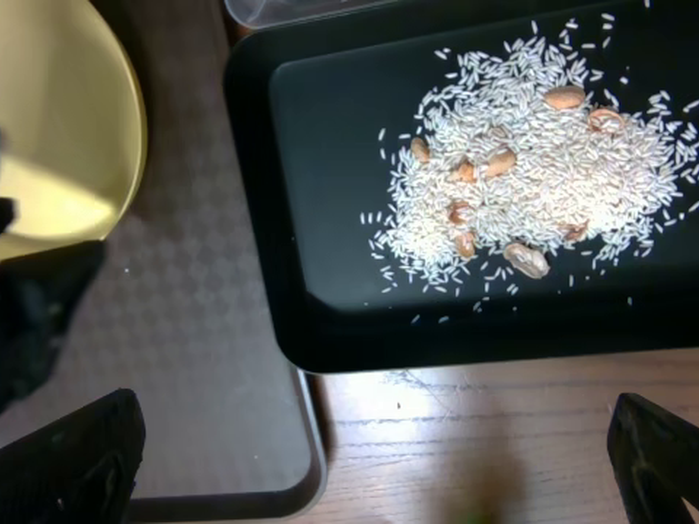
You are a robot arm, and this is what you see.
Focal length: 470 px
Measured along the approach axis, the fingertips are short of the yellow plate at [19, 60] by nine inches.
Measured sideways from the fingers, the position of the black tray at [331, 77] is one inch to the left.
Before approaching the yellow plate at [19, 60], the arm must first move nine inches to the left and two inches up.
